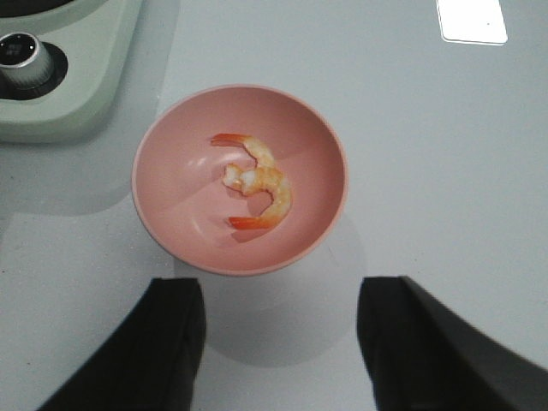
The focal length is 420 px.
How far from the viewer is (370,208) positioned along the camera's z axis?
0.327 meters

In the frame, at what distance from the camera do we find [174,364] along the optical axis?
81 mm

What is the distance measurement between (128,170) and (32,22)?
0.417 ft

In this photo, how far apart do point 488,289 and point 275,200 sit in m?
0.165

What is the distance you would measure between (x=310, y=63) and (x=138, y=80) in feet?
0.507

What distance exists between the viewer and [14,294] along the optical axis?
287 mm

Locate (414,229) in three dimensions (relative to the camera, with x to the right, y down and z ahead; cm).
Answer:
(10.9, 2.5, 32.1)

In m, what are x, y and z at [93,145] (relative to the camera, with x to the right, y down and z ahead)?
(-0.142, -0.040, 0.340)

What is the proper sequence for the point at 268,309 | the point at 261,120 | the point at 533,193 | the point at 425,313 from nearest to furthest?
1. the point at 425,313
2. the point at 268,309
3. the point at 261,120
4. the point at 533,193

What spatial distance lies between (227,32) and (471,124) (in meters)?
0.236

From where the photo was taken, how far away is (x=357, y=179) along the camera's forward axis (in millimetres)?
338

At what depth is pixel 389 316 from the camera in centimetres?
9.3

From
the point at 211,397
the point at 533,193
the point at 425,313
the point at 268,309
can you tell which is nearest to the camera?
the point at 425,313

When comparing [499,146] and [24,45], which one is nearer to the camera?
[24,45]

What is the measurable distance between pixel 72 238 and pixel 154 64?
170 mm

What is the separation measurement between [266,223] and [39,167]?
0.183 m

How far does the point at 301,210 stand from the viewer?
0.305 metres

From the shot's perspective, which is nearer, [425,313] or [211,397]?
[425,313]

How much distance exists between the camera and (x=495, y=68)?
1.298 feet

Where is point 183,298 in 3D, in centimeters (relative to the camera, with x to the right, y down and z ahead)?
(-2.0, 2.4, 9.8)

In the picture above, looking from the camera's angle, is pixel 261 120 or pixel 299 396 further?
pixel 261 120

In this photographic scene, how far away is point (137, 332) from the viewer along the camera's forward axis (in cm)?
8.7

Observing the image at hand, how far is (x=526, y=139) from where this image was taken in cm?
36.2
